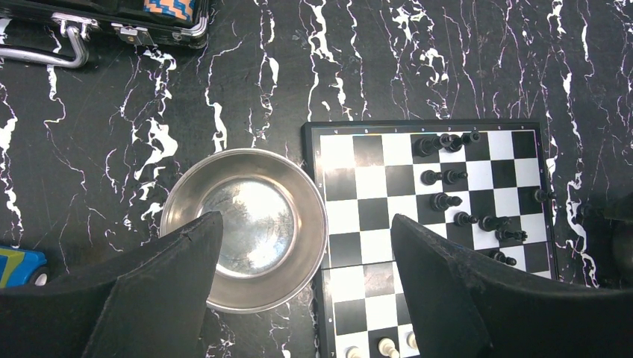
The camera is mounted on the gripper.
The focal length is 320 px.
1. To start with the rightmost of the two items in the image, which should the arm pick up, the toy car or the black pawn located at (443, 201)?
the black pawn
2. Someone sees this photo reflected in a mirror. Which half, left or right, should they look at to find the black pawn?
left
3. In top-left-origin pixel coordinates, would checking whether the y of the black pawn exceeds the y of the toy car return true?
no
